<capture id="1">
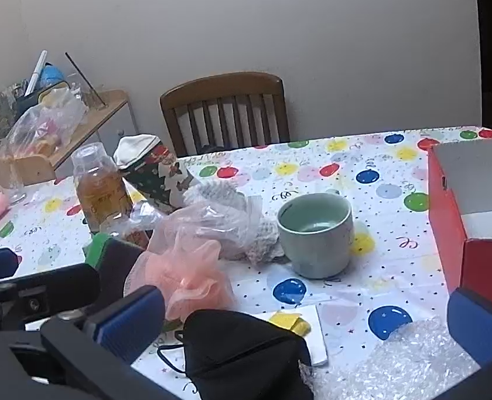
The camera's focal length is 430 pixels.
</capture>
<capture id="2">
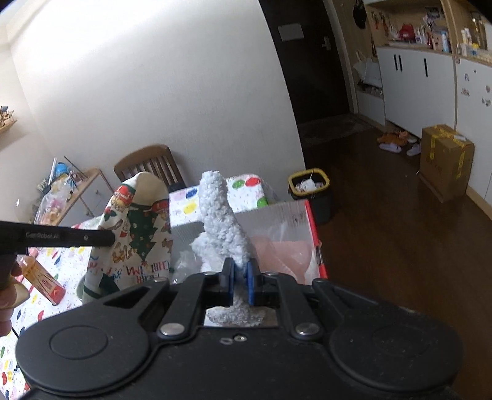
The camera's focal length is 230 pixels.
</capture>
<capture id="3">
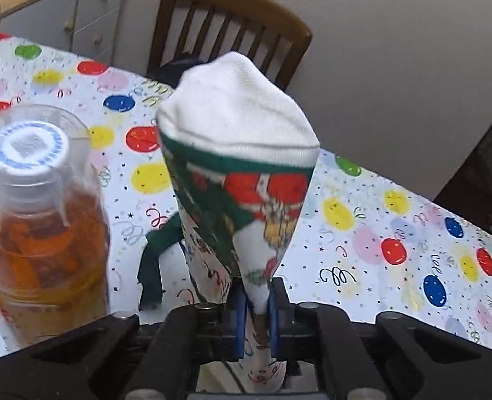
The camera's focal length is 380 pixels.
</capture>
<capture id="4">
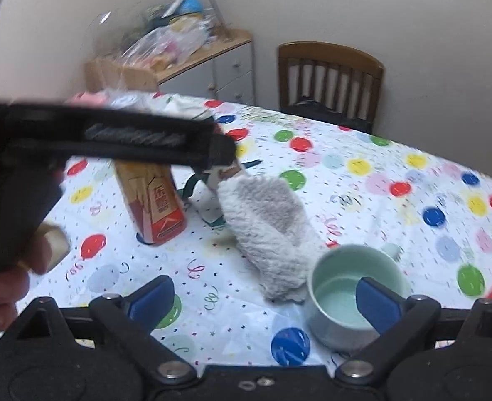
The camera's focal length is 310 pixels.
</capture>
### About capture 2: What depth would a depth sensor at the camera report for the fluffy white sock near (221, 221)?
13.3 cm

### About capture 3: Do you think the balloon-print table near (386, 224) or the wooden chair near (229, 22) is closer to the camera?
the balloon-print table

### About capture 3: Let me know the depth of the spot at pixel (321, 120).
120.8 cm

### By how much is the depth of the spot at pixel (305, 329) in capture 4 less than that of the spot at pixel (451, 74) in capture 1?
109.6 cm

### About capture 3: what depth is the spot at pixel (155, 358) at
7.4 cm

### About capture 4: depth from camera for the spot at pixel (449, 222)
37.9 cm

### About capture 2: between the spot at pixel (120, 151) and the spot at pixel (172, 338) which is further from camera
the spot at pixel (120, 151)

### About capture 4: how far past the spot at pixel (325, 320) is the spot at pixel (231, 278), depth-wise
11.2 cm

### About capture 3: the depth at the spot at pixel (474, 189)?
236.3 cm

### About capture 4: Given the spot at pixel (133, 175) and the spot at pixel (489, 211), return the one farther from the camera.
the spot at pixel (489, 211)

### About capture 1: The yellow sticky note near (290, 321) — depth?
43.0 cm

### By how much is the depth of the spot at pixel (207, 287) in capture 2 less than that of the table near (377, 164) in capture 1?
62.4 cm

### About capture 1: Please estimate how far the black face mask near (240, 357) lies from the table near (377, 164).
44.4 cm

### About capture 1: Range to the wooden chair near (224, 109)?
152.5 cm

